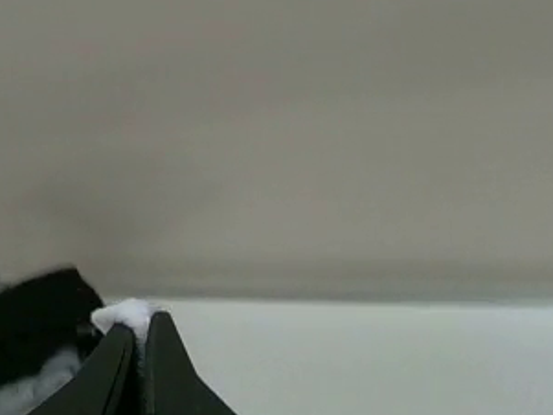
From where the picture was taken, point (489, 202) is about 0.70 m away.
The distance from the camera to point (203, 208) is 0.81 m.
Point (361, 287) and point (182, 403) differ in depth, and the closer of them is point (182, 403).
The camera is separated from point (313, 384) by 0.70 m.
Of point (392, 8) and point (373, 298), the shallower in depth is point (392, 8).
